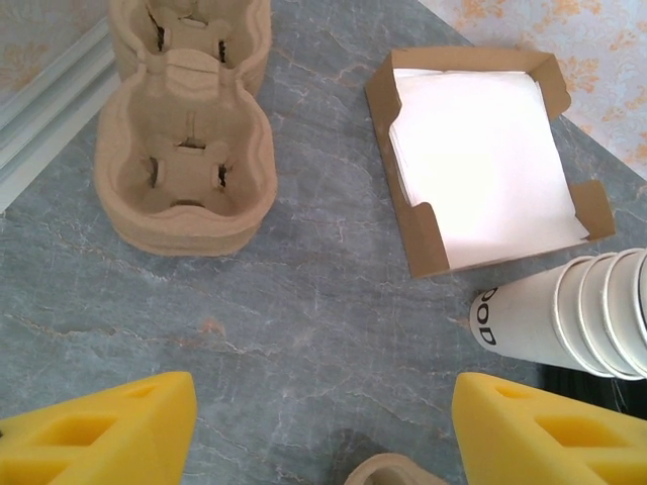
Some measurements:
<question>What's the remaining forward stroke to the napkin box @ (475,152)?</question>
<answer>about 13.0 in</answer>
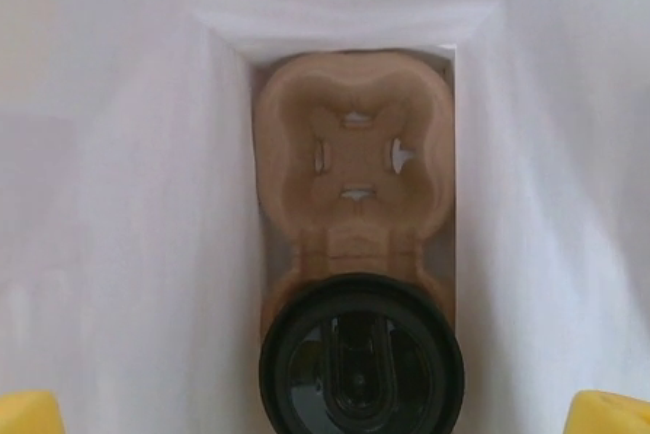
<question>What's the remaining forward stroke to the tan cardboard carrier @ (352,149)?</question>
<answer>about 9.8 in</answer>
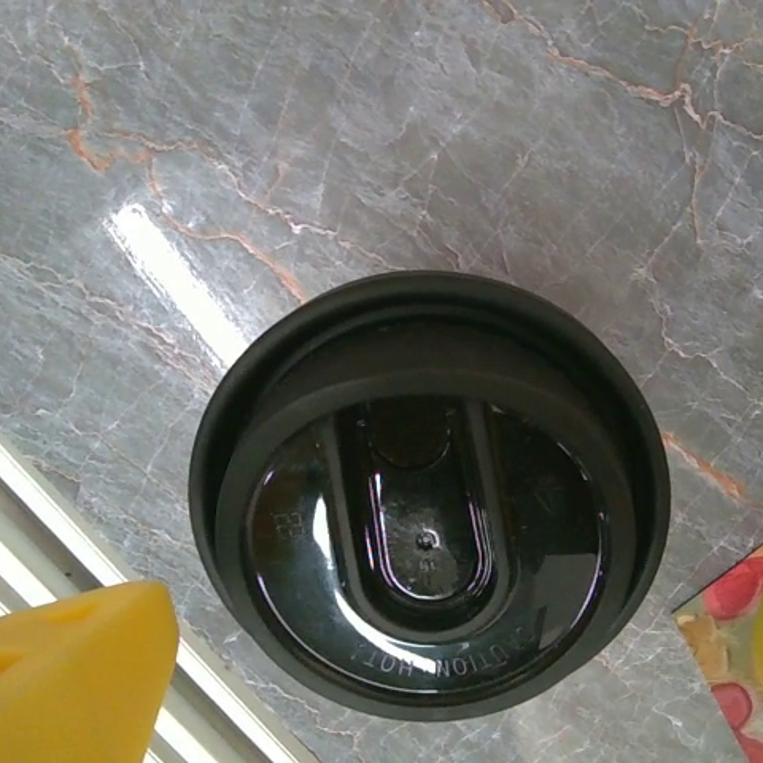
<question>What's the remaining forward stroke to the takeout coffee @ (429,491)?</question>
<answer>about 0.8 in</answer>
